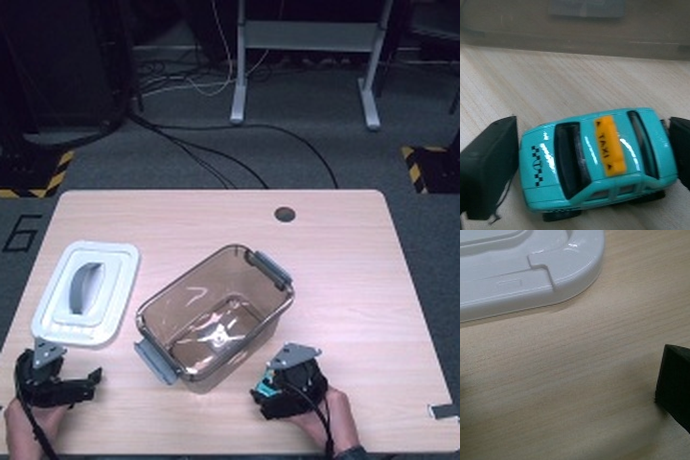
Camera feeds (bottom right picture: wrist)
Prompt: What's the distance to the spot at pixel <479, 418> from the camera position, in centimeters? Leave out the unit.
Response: 9

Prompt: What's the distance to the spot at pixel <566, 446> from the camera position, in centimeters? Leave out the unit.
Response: 9

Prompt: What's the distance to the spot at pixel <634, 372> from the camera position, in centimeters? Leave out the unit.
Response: 11

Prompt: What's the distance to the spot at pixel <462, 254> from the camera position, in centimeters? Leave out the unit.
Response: 12

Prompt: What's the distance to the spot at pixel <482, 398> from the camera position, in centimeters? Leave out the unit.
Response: 10

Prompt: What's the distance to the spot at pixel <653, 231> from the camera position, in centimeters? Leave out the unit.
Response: 16

